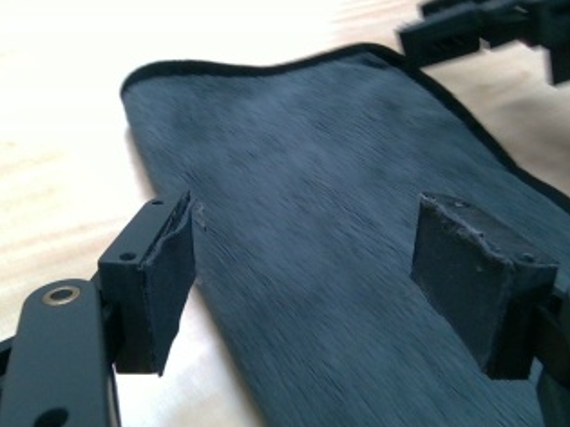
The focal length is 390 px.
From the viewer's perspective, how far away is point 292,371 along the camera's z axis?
142 mm

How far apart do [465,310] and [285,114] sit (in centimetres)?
16.2

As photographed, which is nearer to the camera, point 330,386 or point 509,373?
point 509,373

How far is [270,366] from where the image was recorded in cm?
14.2

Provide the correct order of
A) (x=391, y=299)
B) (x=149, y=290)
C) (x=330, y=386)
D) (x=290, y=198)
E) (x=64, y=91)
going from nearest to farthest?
1. (x=149, y=290)
2. (x=330, y=386)
3. (x=391, y=299)
4. (x=290, y=198)
5. (x=64, y=91)

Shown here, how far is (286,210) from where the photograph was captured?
0.184 meters

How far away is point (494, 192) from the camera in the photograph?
21.5 cm

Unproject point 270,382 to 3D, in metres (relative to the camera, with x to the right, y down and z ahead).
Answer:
(-0.005, 0.060, 0.139)

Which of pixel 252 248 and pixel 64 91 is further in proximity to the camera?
pixel 64 91

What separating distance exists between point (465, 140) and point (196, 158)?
0.157 meters

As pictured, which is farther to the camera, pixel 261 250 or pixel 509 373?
pixel 261 250

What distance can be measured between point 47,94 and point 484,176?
0.248 m

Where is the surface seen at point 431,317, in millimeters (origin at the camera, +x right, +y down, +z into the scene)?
(59, 42, 161)

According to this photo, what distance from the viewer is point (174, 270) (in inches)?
3.34

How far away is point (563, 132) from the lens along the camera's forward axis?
265 millimetres

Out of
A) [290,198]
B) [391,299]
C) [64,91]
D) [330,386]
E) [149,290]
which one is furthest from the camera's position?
[64,91]

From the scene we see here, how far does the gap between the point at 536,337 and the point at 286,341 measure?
9.2 cm

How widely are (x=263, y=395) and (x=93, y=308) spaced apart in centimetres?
8.9

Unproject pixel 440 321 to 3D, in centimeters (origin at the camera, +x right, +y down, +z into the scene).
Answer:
(6.2, 4.3, 16.1)

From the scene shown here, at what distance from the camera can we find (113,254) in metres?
0.071

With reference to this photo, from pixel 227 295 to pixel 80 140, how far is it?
0.116 meters

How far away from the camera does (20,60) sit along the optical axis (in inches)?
9.00

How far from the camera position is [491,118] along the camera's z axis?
0.862ft
